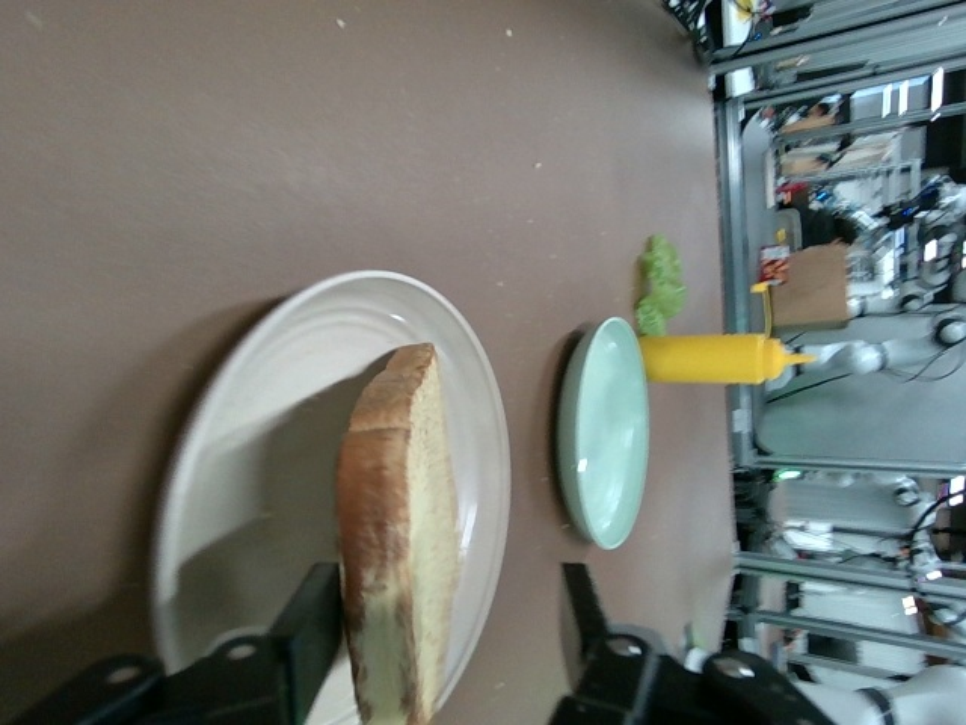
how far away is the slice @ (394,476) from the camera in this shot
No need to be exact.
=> 146 mm
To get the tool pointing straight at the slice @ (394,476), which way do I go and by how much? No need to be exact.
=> 13 mm to the left and 37 mm up
